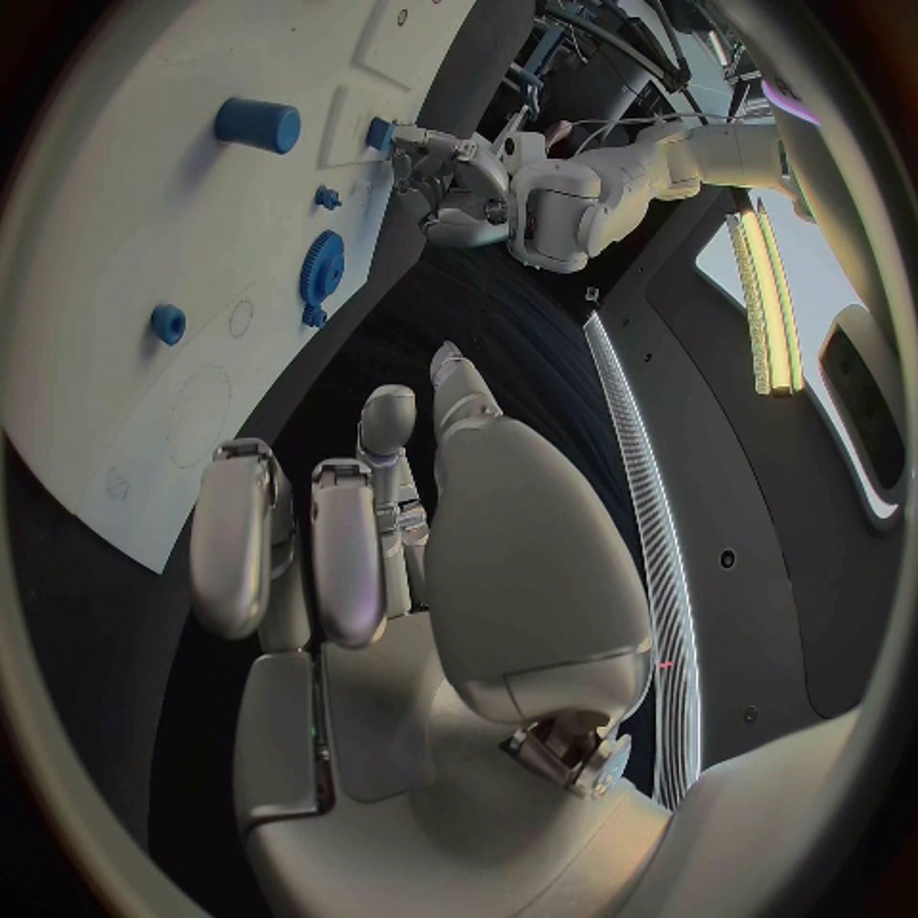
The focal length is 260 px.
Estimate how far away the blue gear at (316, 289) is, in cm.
20.9
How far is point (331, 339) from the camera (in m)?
0.352
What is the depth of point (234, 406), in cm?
16.8
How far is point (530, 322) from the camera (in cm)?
168.9
